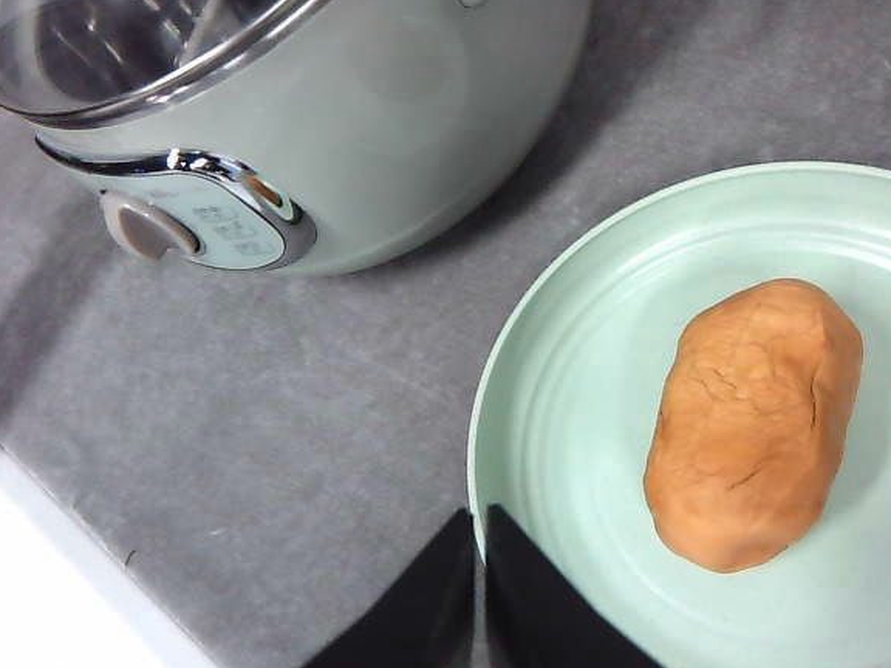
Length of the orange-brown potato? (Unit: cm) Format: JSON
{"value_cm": 8.8}
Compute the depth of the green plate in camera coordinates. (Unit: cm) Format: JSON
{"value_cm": 21.4}
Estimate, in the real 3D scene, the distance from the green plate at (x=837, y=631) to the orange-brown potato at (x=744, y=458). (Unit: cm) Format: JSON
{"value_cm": 7.2}
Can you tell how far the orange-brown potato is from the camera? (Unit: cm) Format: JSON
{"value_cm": 18.9}
